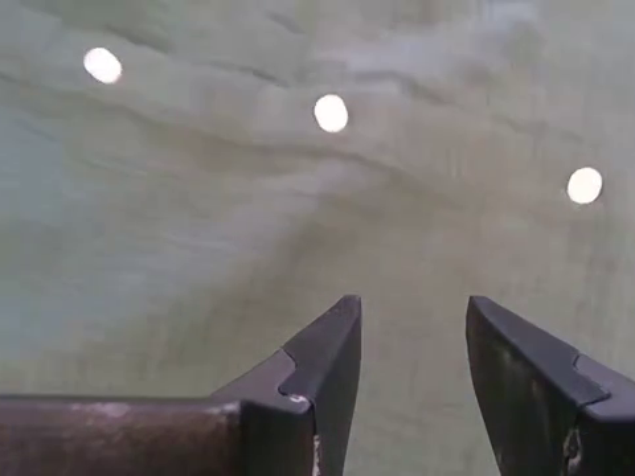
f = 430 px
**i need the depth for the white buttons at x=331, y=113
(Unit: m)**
Roughly 0.162 m

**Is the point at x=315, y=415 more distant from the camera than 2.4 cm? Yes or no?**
Yes

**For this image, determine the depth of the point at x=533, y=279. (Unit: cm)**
Roughly 14.6 cm

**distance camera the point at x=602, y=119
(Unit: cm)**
Roughly 15.6 cm

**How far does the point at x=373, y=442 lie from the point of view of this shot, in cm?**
Roughly 13.8 cm

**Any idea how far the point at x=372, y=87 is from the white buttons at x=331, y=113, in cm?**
Roughly 1.9 cm

